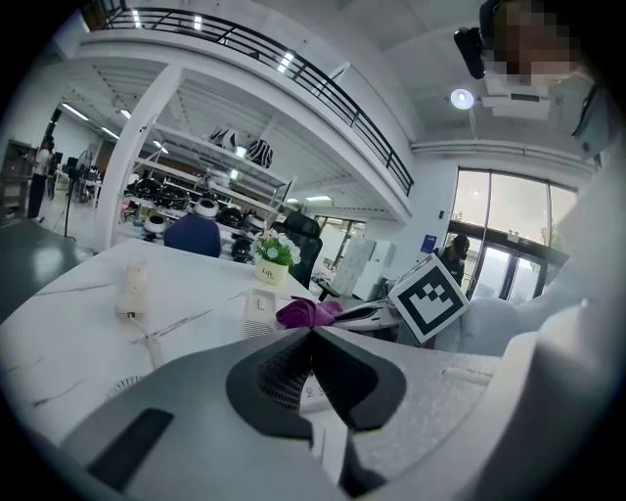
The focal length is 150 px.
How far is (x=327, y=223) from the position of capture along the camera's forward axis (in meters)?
5.43

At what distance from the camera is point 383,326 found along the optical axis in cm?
14.8

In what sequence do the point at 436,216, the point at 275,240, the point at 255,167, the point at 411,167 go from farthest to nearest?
1. the point at 411,167
2. the point at 436,216
3. the point at 255,167
4. the point at 275,240

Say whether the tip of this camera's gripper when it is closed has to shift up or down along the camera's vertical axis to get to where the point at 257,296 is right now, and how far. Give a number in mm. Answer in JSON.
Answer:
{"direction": "down", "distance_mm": 32}

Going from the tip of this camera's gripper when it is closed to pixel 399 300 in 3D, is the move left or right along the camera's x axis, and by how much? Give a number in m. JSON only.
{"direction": "right", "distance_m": 0.083}

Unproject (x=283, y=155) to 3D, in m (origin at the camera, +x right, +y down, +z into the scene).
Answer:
(-0.642, -2.252, 3.029)

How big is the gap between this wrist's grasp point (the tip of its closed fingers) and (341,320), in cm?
11.7

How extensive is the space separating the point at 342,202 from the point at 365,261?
2058 millimetres

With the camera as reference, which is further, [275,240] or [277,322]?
[275,240]

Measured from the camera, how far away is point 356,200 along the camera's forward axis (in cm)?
410.1

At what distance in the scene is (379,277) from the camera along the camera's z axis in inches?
140.39

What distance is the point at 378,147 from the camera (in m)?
2.66

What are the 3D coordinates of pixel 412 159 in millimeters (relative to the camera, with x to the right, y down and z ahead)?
(2949, -2699, 3402)

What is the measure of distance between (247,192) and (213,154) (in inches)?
123.02

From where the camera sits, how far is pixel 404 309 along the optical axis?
0.13 metres

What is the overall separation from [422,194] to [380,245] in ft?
5.96

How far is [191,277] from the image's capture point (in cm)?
34.2

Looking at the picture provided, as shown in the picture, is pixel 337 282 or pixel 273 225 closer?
pixel 273 225

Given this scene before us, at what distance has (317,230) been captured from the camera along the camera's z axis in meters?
1.37

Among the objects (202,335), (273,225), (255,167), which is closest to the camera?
(202,335)

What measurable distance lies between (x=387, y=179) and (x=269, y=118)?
97.92 inches

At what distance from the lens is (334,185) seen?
344.7 centimetres

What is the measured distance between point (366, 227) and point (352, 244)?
75.2 centimetres

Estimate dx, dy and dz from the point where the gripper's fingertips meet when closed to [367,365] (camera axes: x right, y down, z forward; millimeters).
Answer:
(18, -1, -53)

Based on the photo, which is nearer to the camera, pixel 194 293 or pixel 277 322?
pixel 277 322

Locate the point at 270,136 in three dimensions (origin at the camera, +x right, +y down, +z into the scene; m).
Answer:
(-0.800, -2.297, 2.434)

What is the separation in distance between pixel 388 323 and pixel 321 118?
2549 millimetres
